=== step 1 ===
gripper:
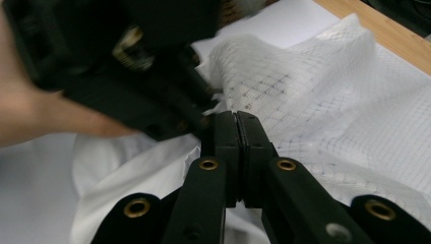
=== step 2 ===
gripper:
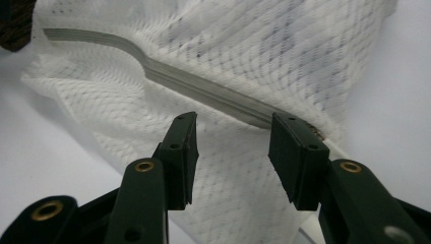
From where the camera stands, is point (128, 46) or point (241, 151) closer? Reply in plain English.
Between point (128, 46) and point (241, 151), the one closer to the camera is point (241, 151).
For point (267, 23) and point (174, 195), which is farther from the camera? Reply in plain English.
As for point (267, 23) and point (174, 195), the farther away is point (267, 23).
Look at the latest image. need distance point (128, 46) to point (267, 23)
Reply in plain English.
Taking depth into account, point (128, 46) and point (267, 23) are 9.8 cm apart.
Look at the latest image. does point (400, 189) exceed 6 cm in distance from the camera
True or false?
True
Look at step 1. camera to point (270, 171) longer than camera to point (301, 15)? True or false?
False
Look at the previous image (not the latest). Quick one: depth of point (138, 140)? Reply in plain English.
The depth of point (138, 140) is 23.6 cm.
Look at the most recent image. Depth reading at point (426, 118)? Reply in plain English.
From the look of it, point (426, 118) is 15.3 cm from the camera.
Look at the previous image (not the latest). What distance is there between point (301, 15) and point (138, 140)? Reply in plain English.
The Euclidean distance from point (301, 15) to point (138, 140) measures 29.8 cm.
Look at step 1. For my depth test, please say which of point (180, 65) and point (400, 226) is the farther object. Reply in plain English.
From the camera's viewpoint, the farther of point (180, 65) and point (400, 226) is point (180, 65).
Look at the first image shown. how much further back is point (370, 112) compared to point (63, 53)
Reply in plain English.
Compared with point (63, 53), point (370, 112) is farther from the lens by 19.7 cm.
